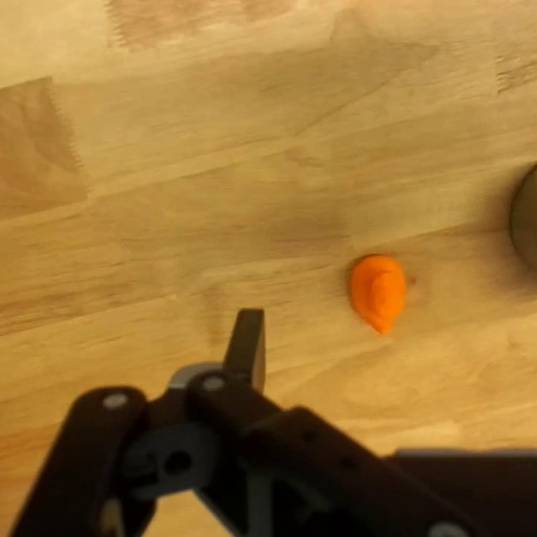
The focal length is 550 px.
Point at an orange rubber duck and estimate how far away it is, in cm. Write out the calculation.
Pixel: (377, 284)
Endpoints: (378, 255), (378, 331)
Size in the image = 331 − 255 = 76 px
Actual size ≈ 5.1 cm
Distance = focal length × actual size / size in the image = 550 × 5.1 / 76 = 36.9 cm
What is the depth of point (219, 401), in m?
0.108
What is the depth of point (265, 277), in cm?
37.8
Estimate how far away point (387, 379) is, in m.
0.409
